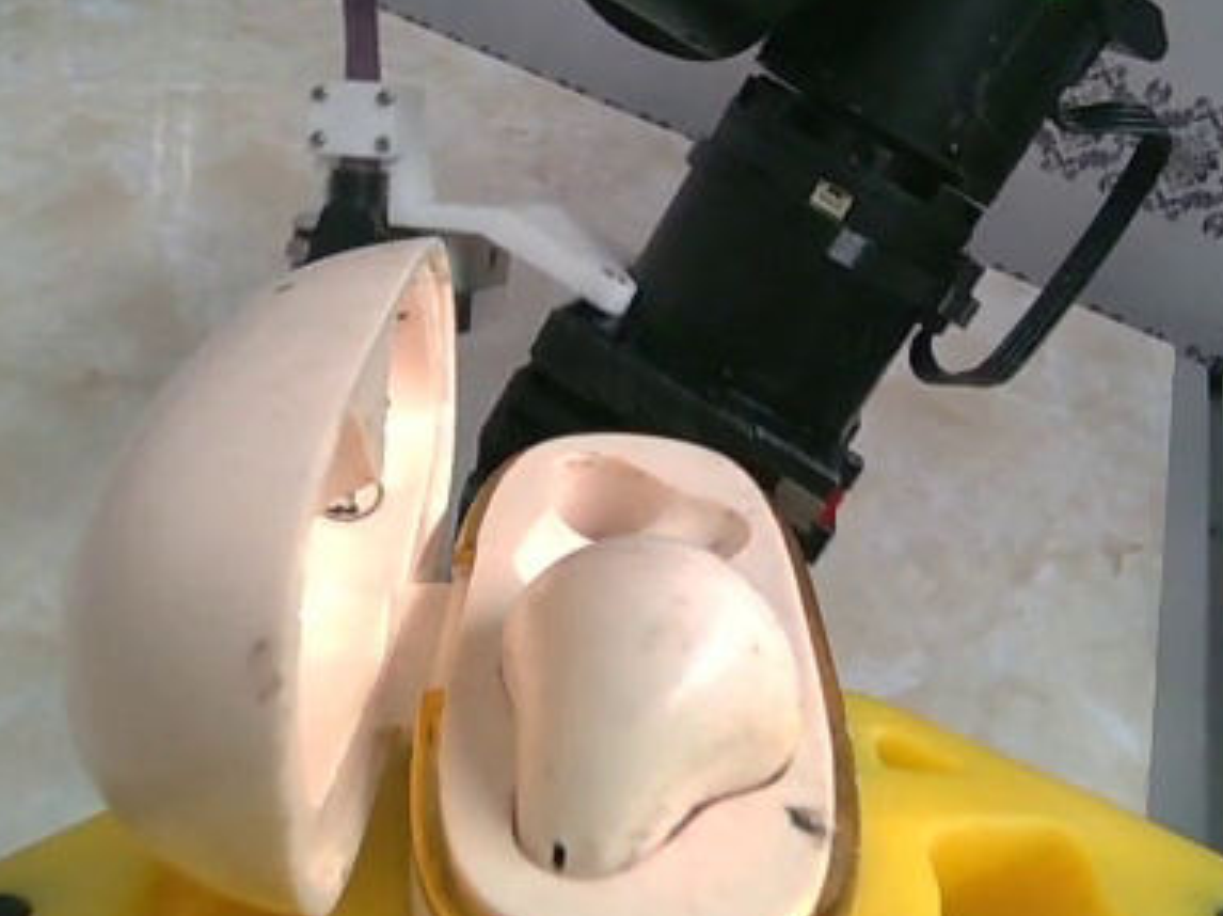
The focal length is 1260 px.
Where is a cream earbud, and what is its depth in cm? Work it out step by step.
Position in the image: (648, 664)
Opposite edges: (639, 535), (664, 842)
Span in the image = sqrt((664 - 639)^2 + (842 - 535)^2) = 308 px
Actual span ≈ 1.5 cm
Depth = focal length * actual span / span in the image = 1260 * 1.5 / 308 = 6.1 cm
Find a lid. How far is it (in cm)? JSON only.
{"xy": [270, 514], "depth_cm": 6.0}
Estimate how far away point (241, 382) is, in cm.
6.7
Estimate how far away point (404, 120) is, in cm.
26.5
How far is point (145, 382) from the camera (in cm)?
42.6
